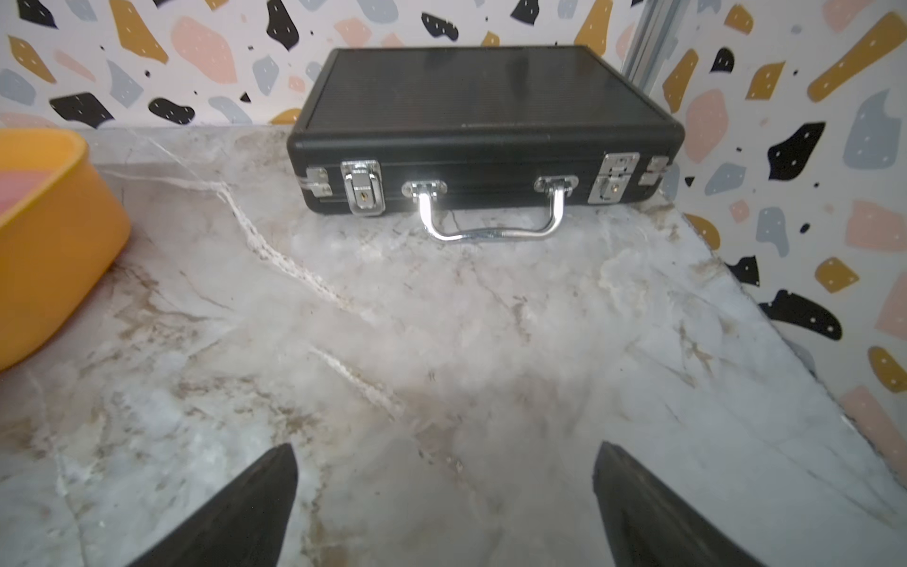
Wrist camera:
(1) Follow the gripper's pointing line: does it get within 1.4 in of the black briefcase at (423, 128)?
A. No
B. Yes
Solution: A
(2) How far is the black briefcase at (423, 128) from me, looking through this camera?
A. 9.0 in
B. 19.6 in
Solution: A
